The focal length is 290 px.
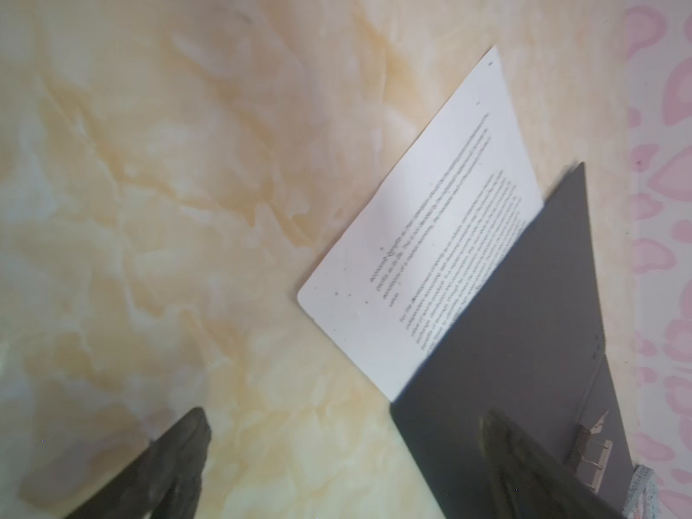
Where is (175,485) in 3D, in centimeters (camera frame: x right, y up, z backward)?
(-4.6, -5.8, -7.8)

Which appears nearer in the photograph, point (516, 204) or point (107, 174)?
point (107, 174)

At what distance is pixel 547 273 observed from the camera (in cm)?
26.9

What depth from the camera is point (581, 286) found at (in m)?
0.323

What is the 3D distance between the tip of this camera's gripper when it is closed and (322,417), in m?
0.047

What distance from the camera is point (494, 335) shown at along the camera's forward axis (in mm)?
220

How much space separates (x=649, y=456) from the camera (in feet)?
1.901

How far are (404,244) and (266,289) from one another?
80 mm

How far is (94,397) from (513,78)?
0.293m

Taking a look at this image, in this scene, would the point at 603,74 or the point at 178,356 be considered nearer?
the point at 178,356

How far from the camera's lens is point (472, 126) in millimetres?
192

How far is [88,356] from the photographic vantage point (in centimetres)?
8.7

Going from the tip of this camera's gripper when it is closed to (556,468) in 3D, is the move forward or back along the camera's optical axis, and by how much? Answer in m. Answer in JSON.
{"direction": "back", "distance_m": 0.026}

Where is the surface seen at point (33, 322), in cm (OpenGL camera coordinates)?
(-8.7, -1.6, -7.9)

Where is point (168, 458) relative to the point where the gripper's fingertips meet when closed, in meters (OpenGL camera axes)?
(-0.043, 0.004, 0.021)

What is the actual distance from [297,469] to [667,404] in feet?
2.384

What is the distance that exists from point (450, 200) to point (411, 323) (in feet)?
0.249

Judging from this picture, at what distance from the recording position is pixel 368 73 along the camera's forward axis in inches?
5.55

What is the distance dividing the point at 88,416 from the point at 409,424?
149 millimetres

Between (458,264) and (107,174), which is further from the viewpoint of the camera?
(458,264)

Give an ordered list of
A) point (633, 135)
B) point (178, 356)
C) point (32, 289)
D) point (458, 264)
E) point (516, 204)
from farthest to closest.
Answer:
point (633, 135) → point (516, 204) → point (458, 264) → point (178, 356) → point (32, 289)

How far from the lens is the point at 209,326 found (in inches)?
4.16

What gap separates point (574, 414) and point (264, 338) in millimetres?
385

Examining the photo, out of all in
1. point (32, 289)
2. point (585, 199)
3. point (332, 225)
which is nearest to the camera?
point (32, 289)

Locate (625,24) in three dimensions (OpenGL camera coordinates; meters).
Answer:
(0.371, 0.292, -0.391)

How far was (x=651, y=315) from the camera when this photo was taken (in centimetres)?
49.2

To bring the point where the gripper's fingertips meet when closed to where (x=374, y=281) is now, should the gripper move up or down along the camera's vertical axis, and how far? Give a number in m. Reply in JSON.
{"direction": "up", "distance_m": 0.040}
